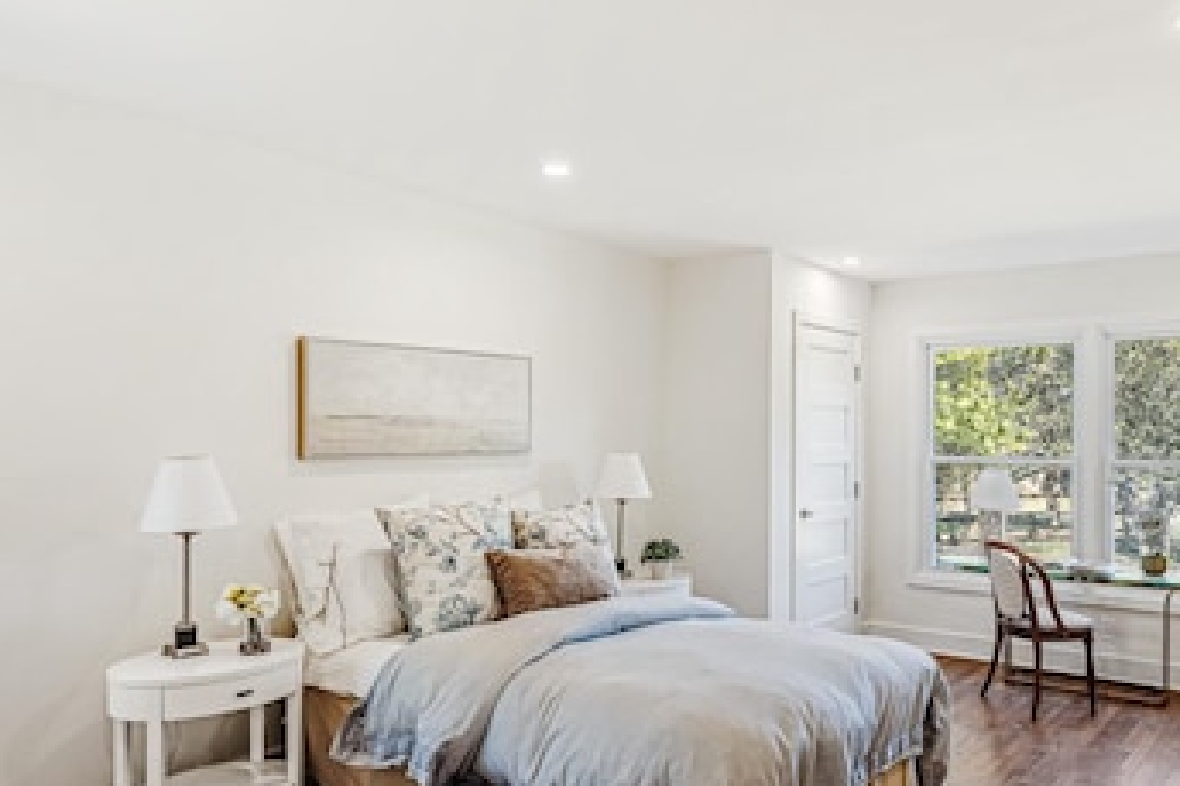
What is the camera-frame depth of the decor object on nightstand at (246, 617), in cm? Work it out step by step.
Edges: (248, 584), (248, 655)
Real size parallel to the image plane ≈ 24.2 cm
Size in the image = 655 − 584 = 71 px
Focal length ≈ 920 px
Distance from the camera = focal length × real size ÷ size in the image = 920 × 24.2 ÷ 71 = 313.6 cm
